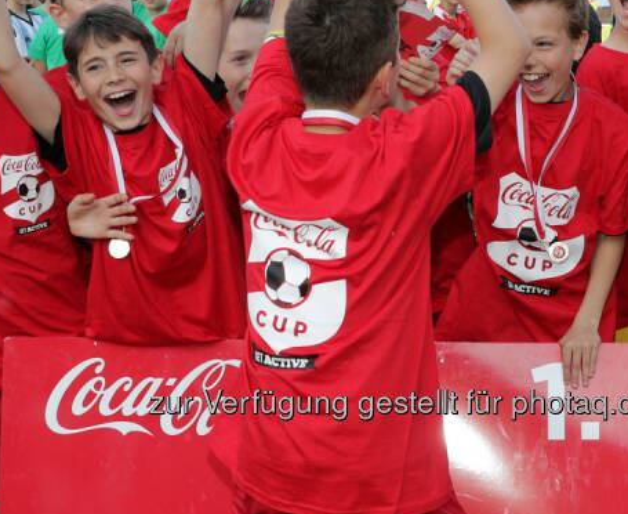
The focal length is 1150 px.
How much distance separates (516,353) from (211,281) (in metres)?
1.07

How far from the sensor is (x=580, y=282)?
391cm

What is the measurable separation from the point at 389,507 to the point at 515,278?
1.35 meters

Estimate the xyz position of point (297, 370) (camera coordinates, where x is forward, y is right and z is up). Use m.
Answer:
(2.89, -0.04, -0.29)

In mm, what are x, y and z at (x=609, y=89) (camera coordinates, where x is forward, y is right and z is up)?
(4733, 1232, 701)

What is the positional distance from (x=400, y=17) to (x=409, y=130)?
1488 millimetres

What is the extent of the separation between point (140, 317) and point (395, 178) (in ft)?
4.47

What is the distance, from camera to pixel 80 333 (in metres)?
4.16

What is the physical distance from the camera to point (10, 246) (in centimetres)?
406

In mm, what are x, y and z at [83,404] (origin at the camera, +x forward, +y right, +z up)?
(3727, -727, -468)

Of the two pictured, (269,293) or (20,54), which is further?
(20,54)

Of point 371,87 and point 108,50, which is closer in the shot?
point 371,87

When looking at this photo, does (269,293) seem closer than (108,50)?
Yes

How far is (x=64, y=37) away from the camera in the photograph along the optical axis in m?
3.92

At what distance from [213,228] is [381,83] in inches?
48.9

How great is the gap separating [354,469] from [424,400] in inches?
10.5

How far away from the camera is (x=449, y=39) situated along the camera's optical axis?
4043 mm

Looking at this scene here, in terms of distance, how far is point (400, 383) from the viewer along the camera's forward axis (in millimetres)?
2870

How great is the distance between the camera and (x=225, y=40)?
452cm

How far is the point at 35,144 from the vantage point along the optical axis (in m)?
4.04

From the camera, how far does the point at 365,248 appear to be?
282cm
